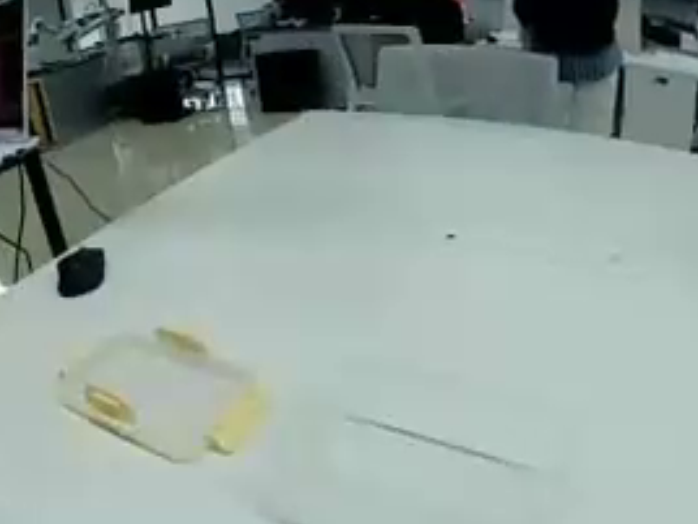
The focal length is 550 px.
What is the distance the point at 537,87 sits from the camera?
1.14 m

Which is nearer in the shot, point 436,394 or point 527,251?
point 436,394

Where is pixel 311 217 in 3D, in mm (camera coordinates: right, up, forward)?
(-51, 61, 752)

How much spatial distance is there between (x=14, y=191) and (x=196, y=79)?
229.9 centimetres

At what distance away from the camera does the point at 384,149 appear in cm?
100.6

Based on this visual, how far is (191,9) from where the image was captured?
5.02m

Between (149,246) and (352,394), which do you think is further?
(149,246)

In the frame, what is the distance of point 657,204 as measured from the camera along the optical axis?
75.8 centimetres

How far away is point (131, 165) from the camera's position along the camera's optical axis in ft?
11.82

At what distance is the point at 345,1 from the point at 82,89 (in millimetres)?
2573

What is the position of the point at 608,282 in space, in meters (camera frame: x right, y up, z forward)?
(0.294, -0.019, 0.571)

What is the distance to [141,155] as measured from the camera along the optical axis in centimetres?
382.3

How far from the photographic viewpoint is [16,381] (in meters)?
0.46

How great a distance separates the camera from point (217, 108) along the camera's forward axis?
4.93 metres

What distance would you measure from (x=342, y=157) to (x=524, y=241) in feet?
1.38

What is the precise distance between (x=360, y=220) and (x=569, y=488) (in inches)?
18.46

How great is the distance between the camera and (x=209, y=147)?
375.5 cm

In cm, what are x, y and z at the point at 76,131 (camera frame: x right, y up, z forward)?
(-252.5, 127.9, 464.0)

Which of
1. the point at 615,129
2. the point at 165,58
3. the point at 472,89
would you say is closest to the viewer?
the point at 472,89

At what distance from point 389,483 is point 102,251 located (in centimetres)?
48.5

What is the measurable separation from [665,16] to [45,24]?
19.508 feet

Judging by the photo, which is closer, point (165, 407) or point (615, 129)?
point (165, 407)

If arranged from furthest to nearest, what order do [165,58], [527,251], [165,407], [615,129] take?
[165,58]
[615,129]
[527,251]
[165,407]
